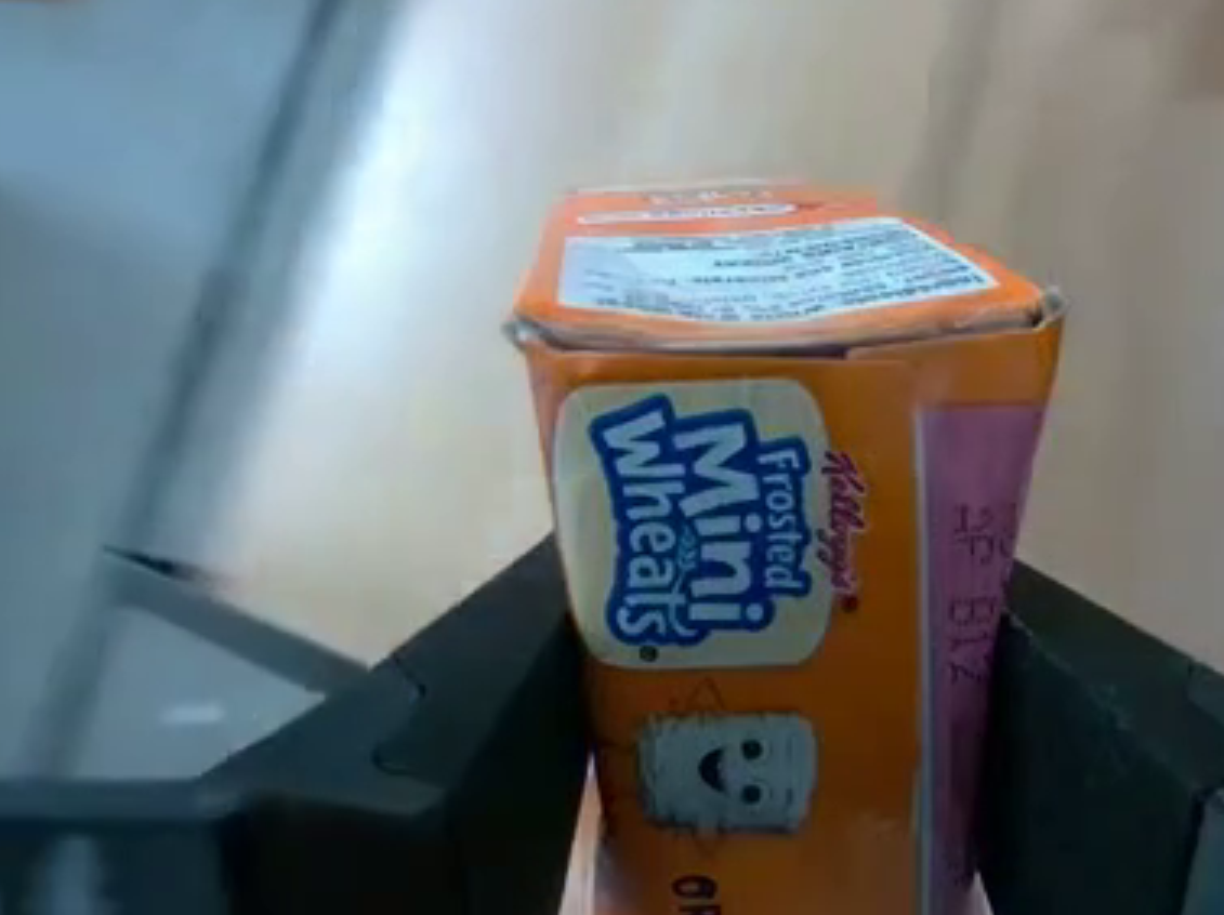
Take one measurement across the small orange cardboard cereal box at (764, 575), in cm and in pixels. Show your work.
Real size ≈ 3.4 cm
Endpoints: (566, 575), (1004, 575)
Apparent size = 1004 − 566 = 438 px
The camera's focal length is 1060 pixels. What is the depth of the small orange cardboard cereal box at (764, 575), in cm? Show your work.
Depth = focal length × real size ÷ apparent size = 1060 × 3.4 ÷ 438 = 8.2 cm
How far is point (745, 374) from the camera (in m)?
0.08
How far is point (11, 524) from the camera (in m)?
1.98
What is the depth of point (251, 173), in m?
1.92
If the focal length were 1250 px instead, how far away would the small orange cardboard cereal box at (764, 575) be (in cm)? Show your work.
Depth = focal length × real size ÷ apparent size = 1250 × 3.4 ÷ 438 = 9.7 cm
